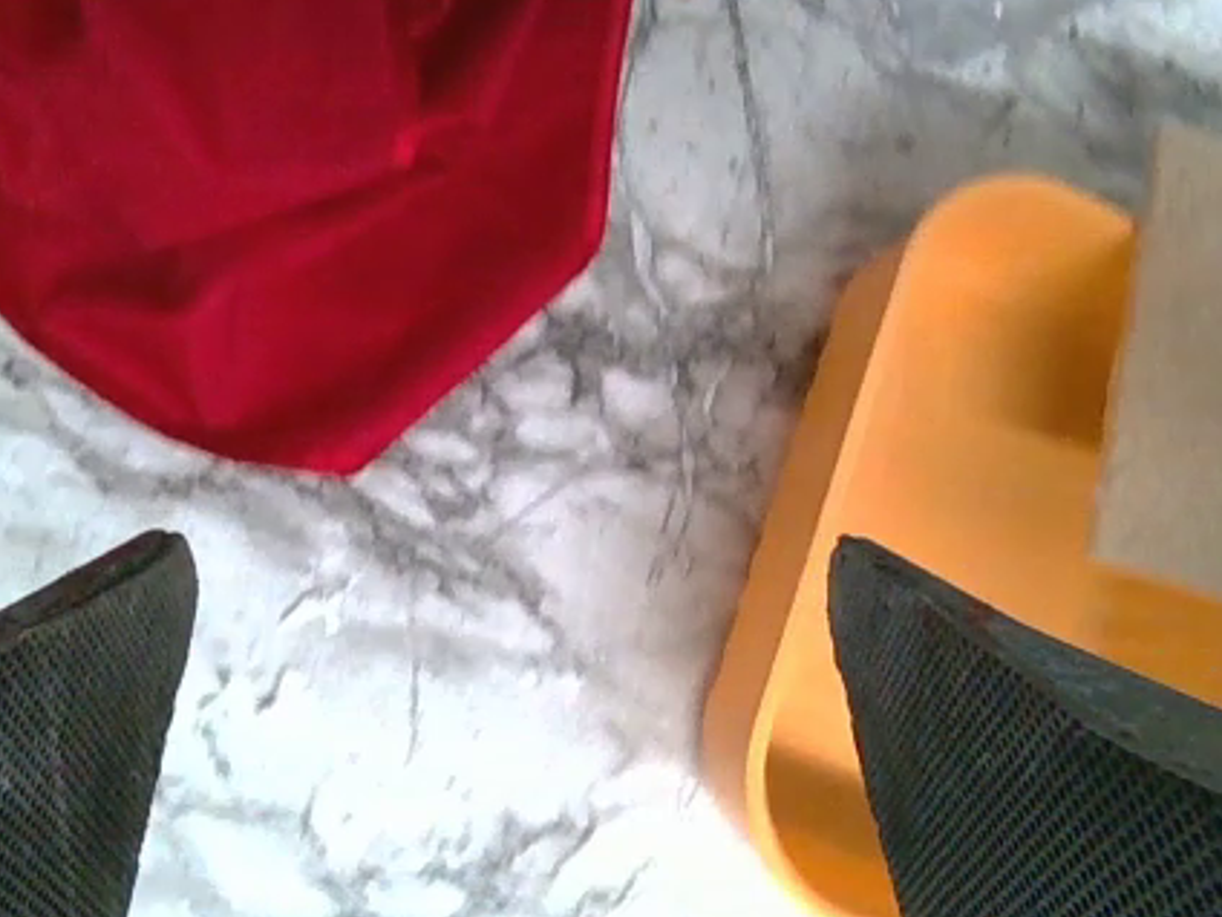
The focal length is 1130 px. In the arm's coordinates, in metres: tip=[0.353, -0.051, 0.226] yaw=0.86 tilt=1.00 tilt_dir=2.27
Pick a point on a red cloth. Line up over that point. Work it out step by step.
Red cloth: at (220, 30)
Going straight down, the gripper lands at: (330, 546)
Error right in the image ≈ -0.037 m
Error up in the image ≈ 0.140 m
Image right, in the arm's axes = (cos(yaw), sin(yaw)) = (cos(0.86), sin(0.86)) = (0.652, 0.758)
Image up, in the arm's axes = (-sin(yaw), cos(yaw)) = (-0.758, 0.652)
Move = error right × image right + error up × image up = -0.037 × (0.652, 0.758) + 0.140 × (-0.758, 0.652) = (-0.130, 0.063) m
Goal = tip + move = (0.353, -0.051) + (-0.130, 0.063) = (0.223, 0.012) m
Length of the move = √((-0.130)² + 0.063²) = 0.144 m
Lined up before the move (within 0.02 m)? 0.144 ≥ 0.02, so no
